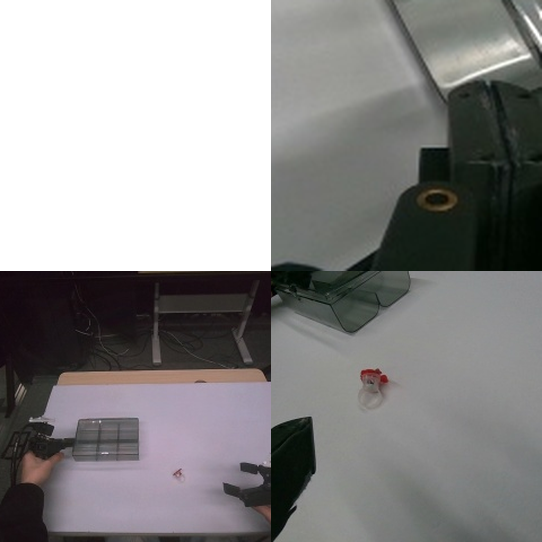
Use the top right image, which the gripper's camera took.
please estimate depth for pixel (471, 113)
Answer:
approximately 92 mm
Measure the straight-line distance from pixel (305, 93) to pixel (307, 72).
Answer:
approximately 6 mm
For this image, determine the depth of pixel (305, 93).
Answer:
approximately 129 mm
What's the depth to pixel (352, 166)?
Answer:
approximately 126 mm
